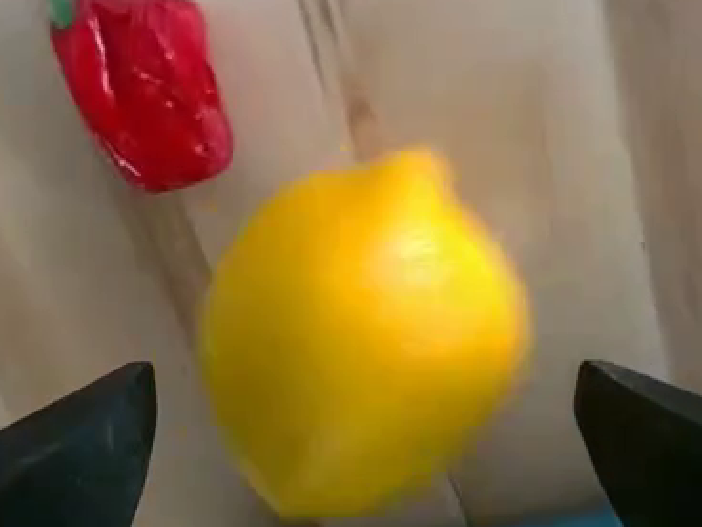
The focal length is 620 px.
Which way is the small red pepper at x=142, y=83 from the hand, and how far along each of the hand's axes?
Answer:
0.041 m left, 0.051 m up, 0.013 m forward
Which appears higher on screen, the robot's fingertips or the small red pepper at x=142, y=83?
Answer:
the small red pepper at x=142, y=83
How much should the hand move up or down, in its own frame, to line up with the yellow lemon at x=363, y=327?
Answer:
0.015 m up
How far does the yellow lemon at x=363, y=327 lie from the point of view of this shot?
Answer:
0.097 m
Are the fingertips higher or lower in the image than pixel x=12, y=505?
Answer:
higher
